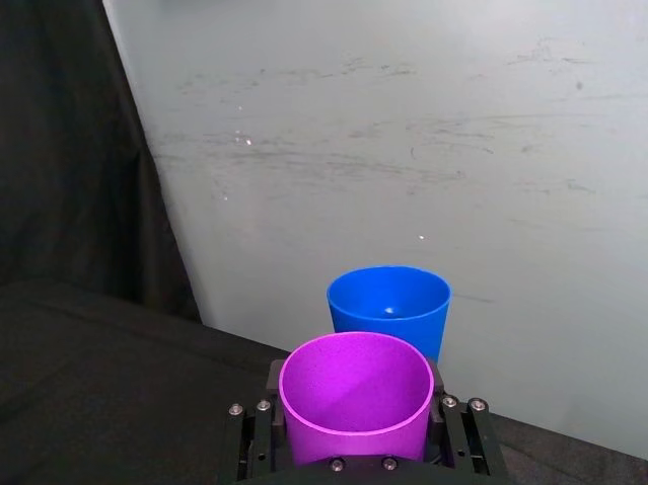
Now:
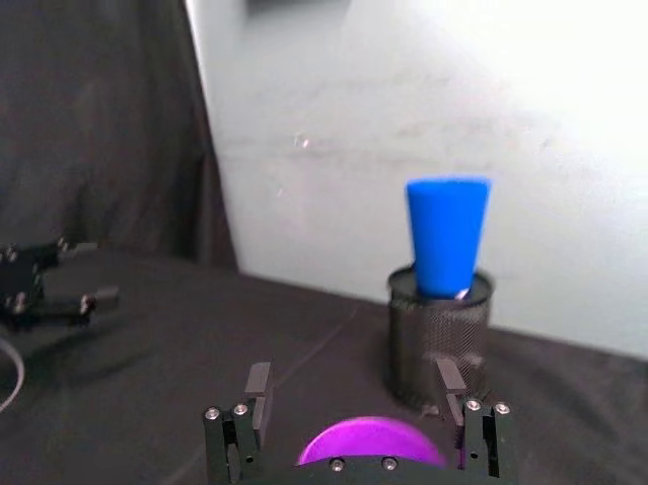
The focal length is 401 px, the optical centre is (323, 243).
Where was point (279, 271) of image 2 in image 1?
[234, 282]
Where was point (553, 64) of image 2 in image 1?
[537, 52]
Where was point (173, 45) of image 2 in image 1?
[79, 23]
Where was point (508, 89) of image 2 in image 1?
[482, 83]
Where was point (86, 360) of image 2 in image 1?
out of view
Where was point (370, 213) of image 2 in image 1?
[327, 223]
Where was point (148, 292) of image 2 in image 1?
[51, 355]
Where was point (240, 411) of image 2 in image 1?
on the gripper
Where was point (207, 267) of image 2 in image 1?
[131, 309]
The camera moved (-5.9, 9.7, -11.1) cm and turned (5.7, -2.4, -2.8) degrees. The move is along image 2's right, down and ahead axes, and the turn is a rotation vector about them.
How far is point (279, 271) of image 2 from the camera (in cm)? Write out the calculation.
Match in image 1: (234, 282)
Lens distortion: small
With the camera's turn undone = (234, 282) rotated by (-5.7, 2.4, 2.8) degrees = (248, 318)
Disparity in y = 318 - 271 = 47 px
Pixels from centre = 318 - 243 = 75 px
Depth = (focal length * move down - pixels from centre * move ahead) / disparity = (401 * 9.7 - 75 * (-11.1)) / 47 = (3889.7 - (-832.5)) / 47 = 4722.2 / 47 = 100.5 cm
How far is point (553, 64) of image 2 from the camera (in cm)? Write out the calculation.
Match in image 1: (537, 52)
Lens distortion: small
With the camera's turn undone = (537, 52) rotated by (-5.7, 2.4, 2.8) degrees = (558, 106)
Disparity in y = 106 - 64 = 42 px
Pixels from centre = 106 - 243 = -137 px
Depth = (focal length * move down - pixels from centre * move ahead) / disparity = (401 * 9.7 - (-137) * (-11.1)) / 42 = (3889.7 - 1520.7) / 42 = 2369 / 42 = 56.4 cm
